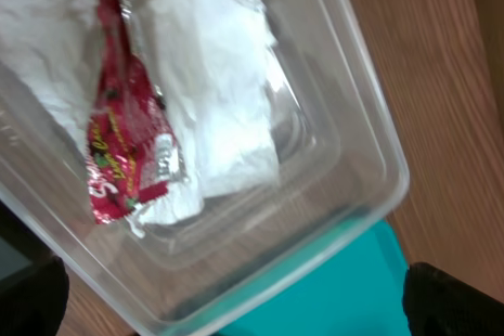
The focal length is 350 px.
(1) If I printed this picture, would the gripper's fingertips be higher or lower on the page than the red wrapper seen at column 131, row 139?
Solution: In the picture, the gripper's fingertips appear lower than the red wrapper seen at column 131, row 139.
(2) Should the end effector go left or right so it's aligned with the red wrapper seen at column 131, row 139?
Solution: My answer: left.
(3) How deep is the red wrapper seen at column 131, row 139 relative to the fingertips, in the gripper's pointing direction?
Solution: About 12.4cm along the axis.
